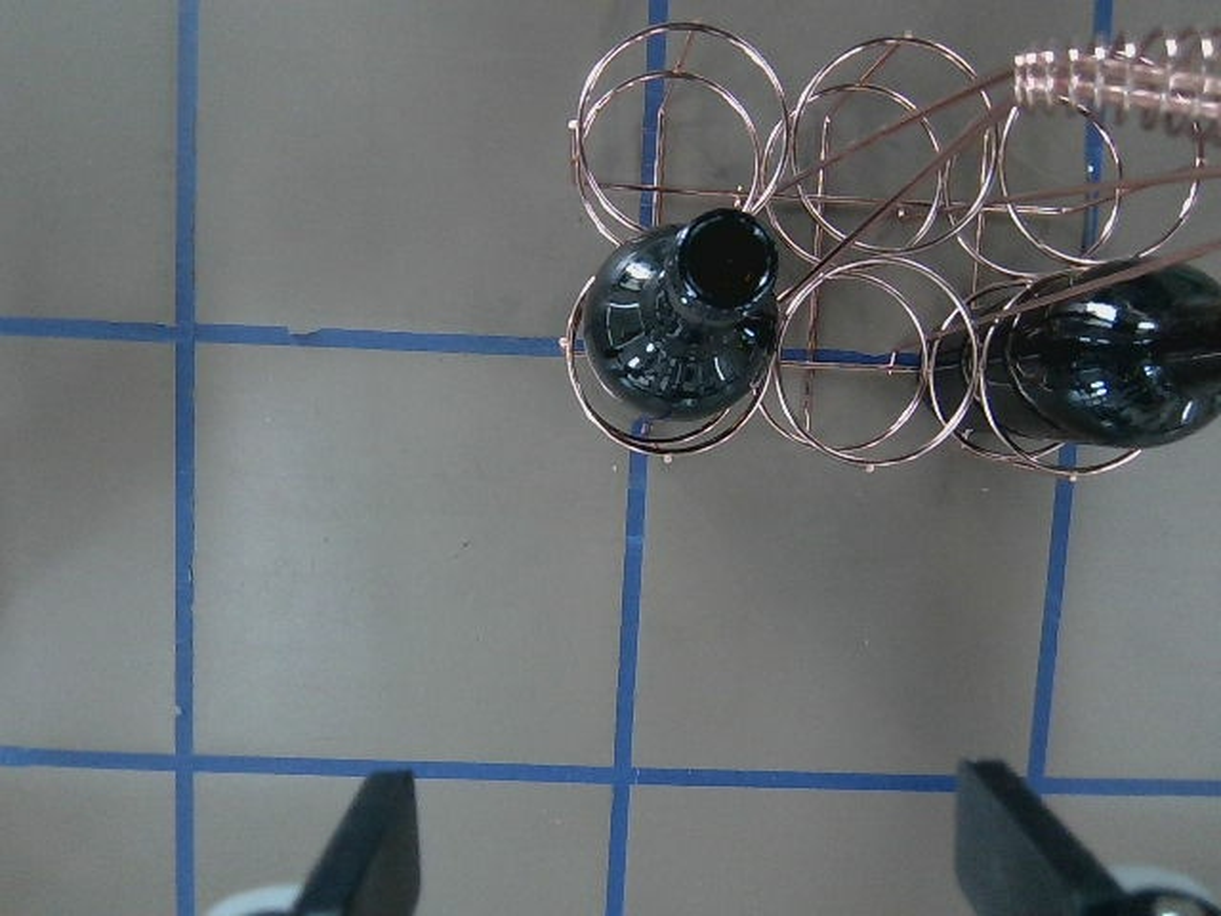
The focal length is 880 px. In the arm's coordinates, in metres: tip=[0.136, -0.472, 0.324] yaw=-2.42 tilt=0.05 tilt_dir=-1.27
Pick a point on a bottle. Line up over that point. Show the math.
Bottle: pixel (680, 306)
Going straight down, the gripper lands at: (626, 536)
Error right in the picture ≈ 0.008 m
Error up in the picture ≈ 0.095 m
Picture right, in the arm's axes = (cos(yaw), sin(yaw)) = (cos(-2.42), sin(-2.42)) = (-0.751, -0.661)
Picture up, in the arm's axes = (-sin(yaw), cos(yaw)) = (0.661, -0.751)
Move = error right * picture right + error up * picture up = 0.008 * (-0.751, -0.661) + 0.095 * (0.661, -0.751) = (0.057, -0.077) m
New position = tip + move = (0.136, -0.472) + (0.057, -0.077) = (0.193, -0.549) m
Distance to move = sqrt(0.057^2 + (-0.077)^2) = 0.096 m
Lined up to begin with (within 0.02 m)? 0.096 >= 0.02, so no
